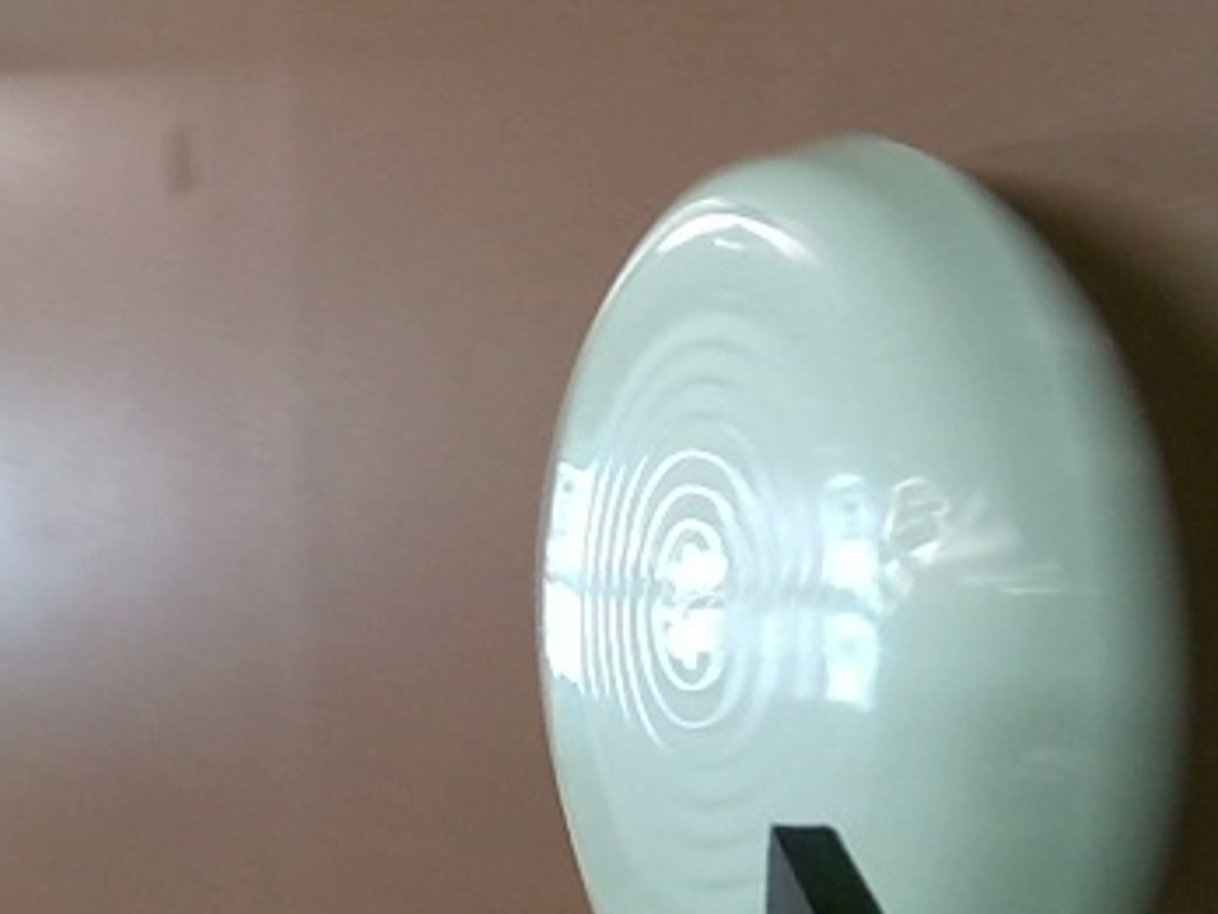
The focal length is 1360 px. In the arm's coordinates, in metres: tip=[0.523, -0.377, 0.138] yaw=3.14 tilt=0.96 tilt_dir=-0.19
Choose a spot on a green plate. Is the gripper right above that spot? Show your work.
Green plate: pixel (869, 607)
Going straight down, the gripper lands at: (897, 734)
Error right in the image ≈ -0.005 m
Error up in the image ≈ 0.021 m
Image right, in the arm's axes = (cos(yaw), sin(yaw)) = (cos(3.14), sin(3.14)) = (-1.000, 0.002)
Image up, in the arm's axes = (-sin(yaw), cos(yaw)) = (-0.002, -1.000)
Move = error right * image right + error up * image up = -0.005 * (-1.000, 0.002) + 0.021 * (-0.002, -1.000) = (0.005, -0.021) m
New position = tip + move = (0.523, -0.377) + (0.005, -0.021) = (0.528, -0.398) m
Length of the move = sqrt(0.005^2 + (-0.021)^2) = 0.022 m
Lined up (within 0.02 m)? 0.022 >= 0.02, so no
